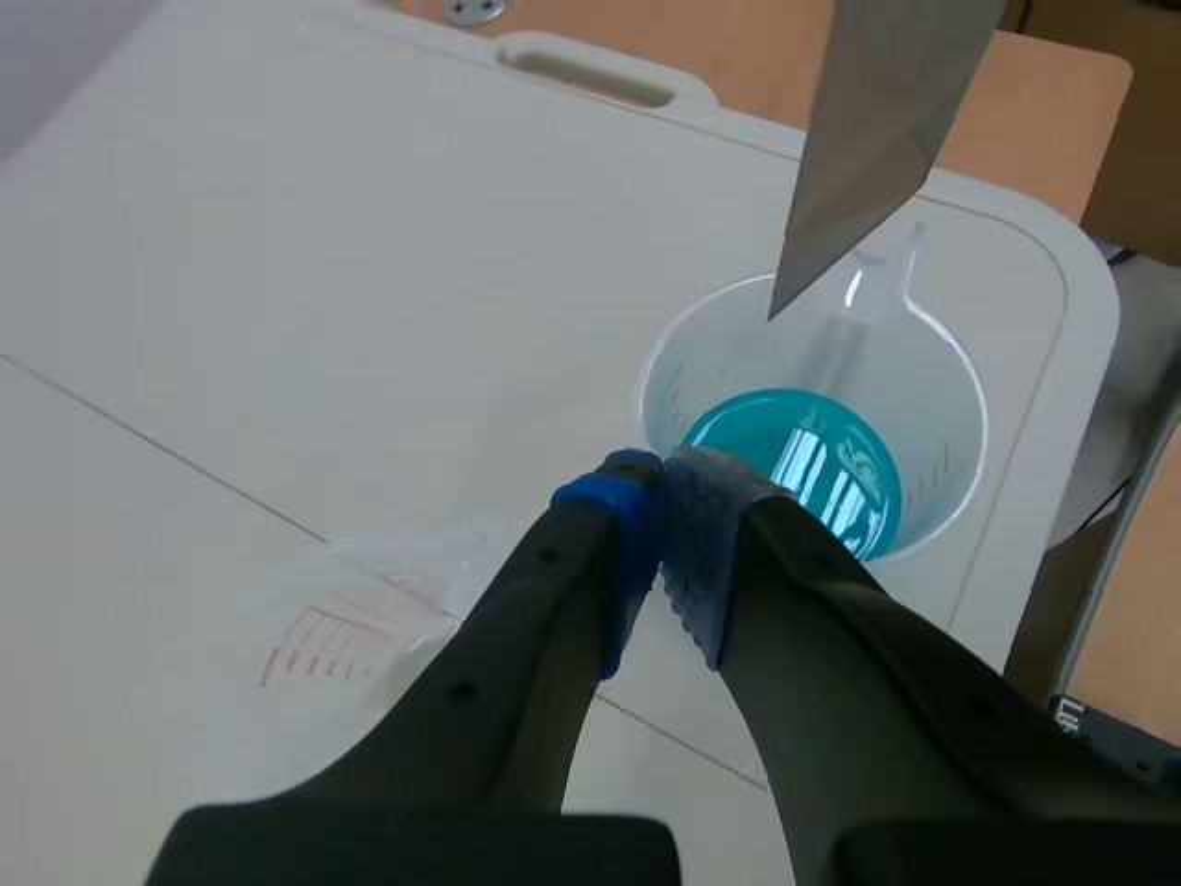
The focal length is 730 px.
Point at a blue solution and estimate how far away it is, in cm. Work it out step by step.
Location: (805, 442)
Opposite edges: (729, 401), (900, 514)
Apparent size = sqrt((900 - 729)^2 + (514 - 401)^2) = 205 px
True size ≈ 7.0 cm
Depth = focal length * true size / apparent size = 730 * 7.0 / 205 = 24.9 cm
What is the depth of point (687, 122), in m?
0.351
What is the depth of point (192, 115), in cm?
39.6
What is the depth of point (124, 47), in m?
0.426
